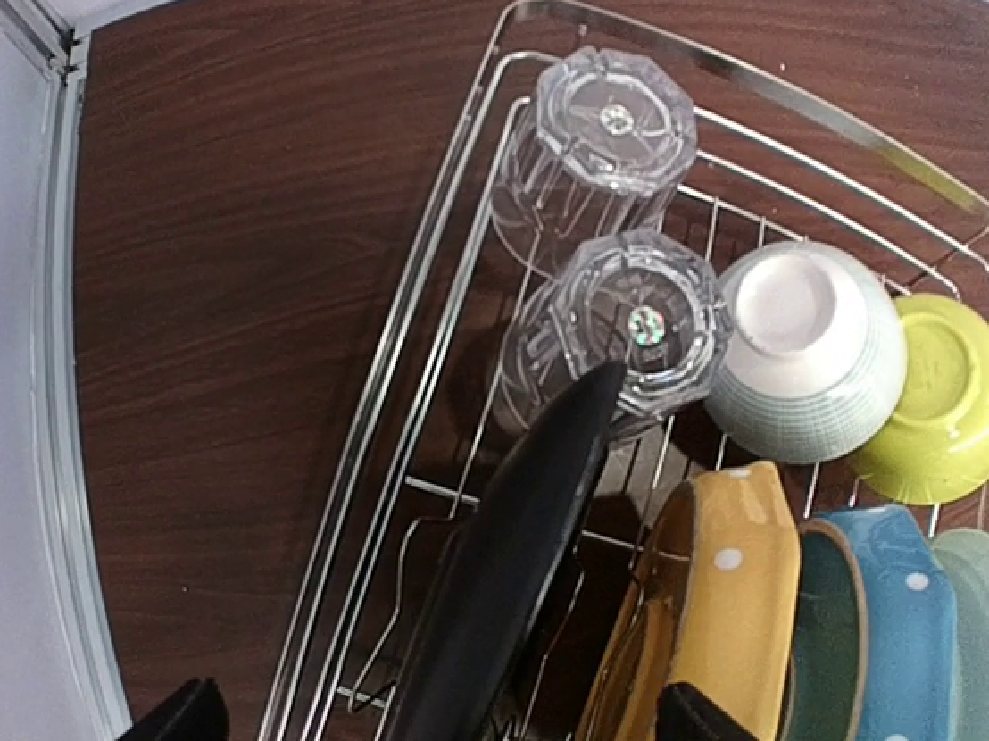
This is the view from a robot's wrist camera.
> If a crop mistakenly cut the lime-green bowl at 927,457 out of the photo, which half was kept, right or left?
Left
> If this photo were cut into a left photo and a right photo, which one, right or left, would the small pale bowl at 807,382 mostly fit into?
Right
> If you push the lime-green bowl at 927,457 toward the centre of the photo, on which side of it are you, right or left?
Right
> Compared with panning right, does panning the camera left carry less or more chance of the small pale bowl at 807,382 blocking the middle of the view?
Less
